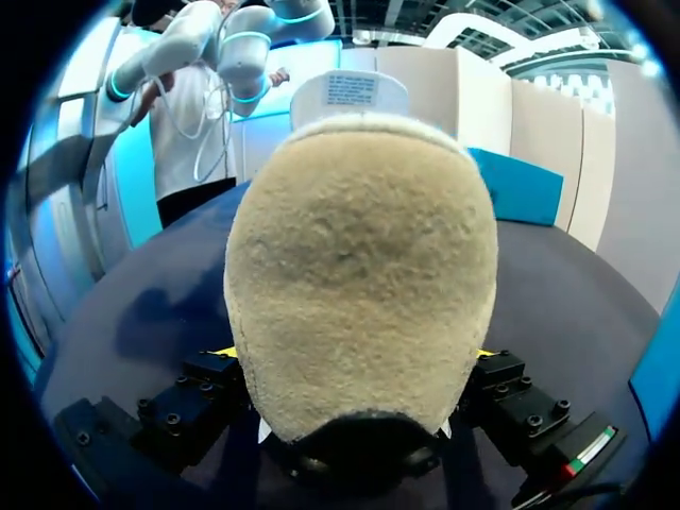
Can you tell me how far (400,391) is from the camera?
0.043 m

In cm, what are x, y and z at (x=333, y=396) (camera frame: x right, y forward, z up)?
(-0.5, 4.3, -3.0)

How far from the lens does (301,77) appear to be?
1.265 metres

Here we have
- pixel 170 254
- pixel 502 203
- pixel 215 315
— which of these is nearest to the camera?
pixel 215 315

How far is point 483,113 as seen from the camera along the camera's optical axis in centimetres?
132.8

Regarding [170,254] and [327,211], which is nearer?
[327,211]

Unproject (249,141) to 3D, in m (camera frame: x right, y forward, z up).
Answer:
(-0.922, 1.600, 1.048)

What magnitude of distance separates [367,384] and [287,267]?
0.030 metres

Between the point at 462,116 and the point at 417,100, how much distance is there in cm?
38.6

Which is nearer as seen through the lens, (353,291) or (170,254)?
(353,291)

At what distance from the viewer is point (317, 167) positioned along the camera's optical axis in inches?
1.65

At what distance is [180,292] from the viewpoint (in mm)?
175

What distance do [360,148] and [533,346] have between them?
18.7cm

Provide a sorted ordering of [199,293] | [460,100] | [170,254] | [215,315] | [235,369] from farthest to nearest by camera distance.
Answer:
[460,100] > [170,254] > [199,293] > [215,315] > [235,369]

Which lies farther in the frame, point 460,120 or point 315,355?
point 460,120

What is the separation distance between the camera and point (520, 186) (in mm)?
368

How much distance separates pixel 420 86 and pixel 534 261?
5.863ft

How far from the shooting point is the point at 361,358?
44 mm

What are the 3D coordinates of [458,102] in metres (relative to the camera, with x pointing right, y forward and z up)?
(0.780, 1.237, 1.198)

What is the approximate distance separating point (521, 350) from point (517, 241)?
258mm

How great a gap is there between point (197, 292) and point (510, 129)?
247.6 cm

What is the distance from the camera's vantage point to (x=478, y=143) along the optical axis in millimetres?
1452

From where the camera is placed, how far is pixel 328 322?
0.145 feet
